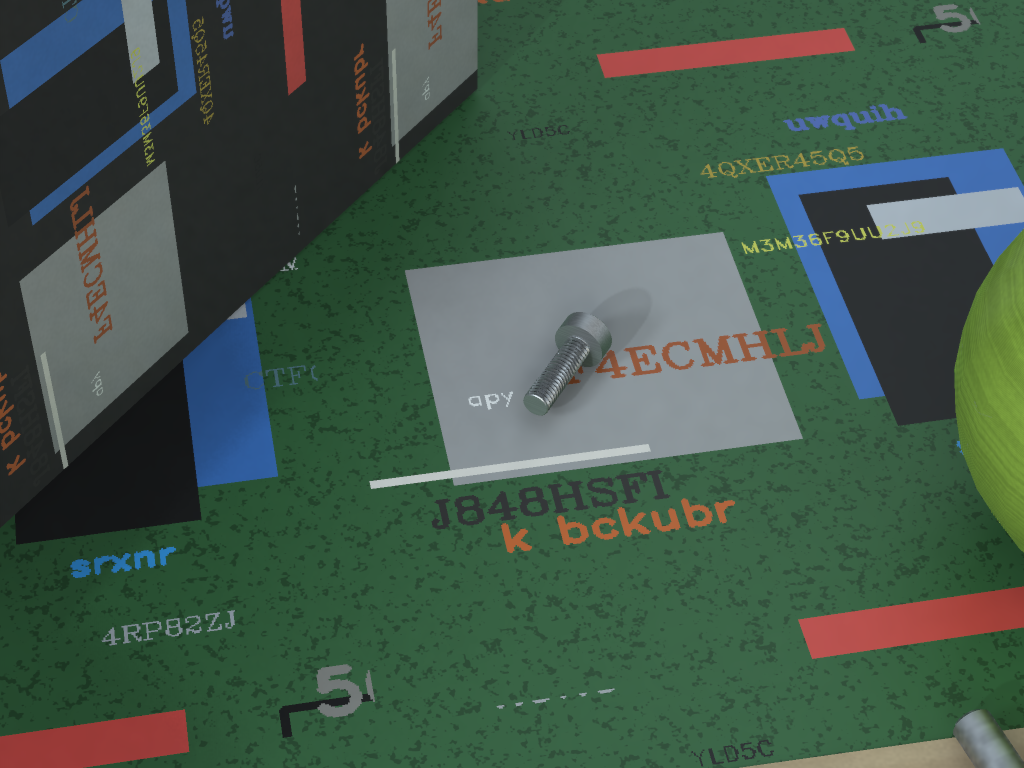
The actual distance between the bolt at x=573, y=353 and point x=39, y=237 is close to 9.8 cm.
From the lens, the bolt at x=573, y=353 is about 38.5 cm away.
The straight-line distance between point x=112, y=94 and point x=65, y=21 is 2.0 cm.
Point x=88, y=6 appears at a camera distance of 32.7 cm.
